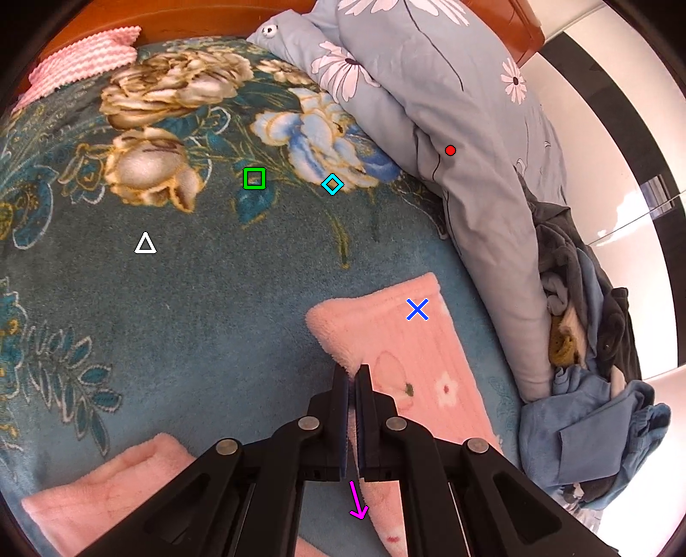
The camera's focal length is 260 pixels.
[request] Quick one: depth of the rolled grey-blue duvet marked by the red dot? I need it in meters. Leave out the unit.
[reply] 0.239
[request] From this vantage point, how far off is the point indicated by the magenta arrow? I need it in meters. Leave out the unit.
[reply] 0.153
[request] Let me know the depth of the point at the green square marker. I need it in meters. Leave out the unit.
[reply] 0.204
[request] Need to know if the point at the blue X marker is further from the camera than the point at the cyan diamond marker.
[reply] no
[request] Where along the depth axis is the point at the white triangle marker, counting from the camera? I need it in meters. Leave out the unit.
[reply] 0.143
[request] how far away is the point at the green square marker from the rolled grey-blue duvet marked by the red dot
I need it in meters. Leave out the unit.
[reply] 0.208
